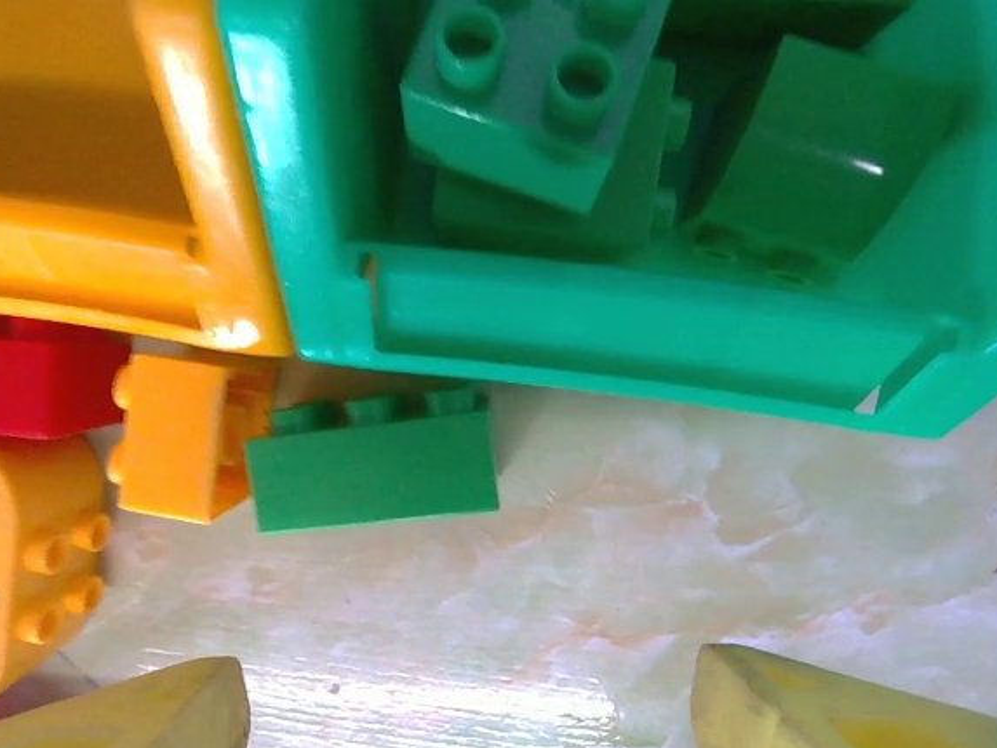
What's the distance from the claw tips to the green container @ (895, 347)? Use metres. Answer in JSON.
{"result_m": 0.087}
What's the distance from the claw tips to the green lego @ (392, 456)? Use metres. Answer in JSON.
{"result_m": 0.049}
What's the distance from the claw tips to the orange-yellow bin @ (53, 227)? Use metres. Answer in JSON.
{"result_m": 0.102}
